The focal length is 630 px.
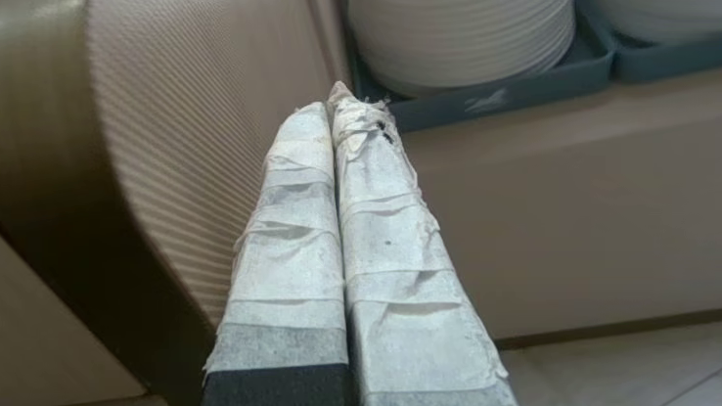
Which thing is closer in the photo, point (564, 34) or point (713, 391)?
point (564, 34)

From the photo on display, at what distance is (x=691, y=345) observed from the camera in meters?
0.94

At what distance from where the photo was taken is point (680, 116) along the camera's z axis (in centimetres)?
65.0

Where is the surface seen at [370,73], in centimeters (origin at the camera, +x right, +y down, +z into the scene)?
(0.8, -15.0, 72.8)

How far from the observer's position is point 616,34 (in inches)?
28.23

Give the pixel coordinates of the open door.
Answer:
(180, 42)

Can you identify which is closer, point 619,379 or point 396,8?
point 396,8

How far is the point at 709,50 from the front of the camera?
0.66 meters

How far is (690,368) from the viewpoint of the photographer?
921 mm

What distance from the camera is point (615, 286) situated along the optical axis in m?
0.86

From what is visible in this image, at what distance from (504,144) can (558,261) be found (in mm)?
208

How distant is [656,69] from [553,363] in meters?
0.46

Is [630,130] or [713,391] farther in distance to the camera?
[713,391]

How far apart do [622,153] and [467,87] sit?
167mm

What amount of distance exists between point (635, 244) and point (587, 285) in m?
0.09

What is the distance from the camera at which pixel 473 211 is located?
72.1 cm

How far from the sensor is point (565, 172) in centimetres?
68.6

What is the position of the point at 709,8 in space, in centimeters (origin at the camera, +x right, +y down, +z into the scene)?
(33.8, -19.2, 64.5)
